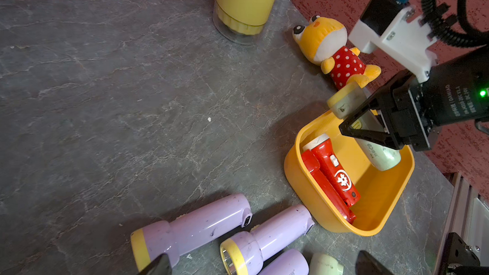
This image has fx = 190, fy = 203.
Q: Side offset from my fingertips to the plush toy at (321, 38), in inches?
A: Right 5.0 in.
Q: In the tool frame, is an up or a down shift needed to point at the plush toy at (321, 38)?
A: Up.
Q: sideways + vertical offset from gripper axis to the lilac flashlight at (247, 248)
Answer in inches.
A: Left 0.6 in and down 3.2 in.
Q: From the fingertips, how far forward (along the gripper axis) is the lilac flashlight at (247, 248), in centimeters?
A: 7.0 cm.
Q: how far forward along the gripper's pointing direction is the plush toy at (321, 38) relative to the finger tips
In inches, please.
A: 16.2 in.
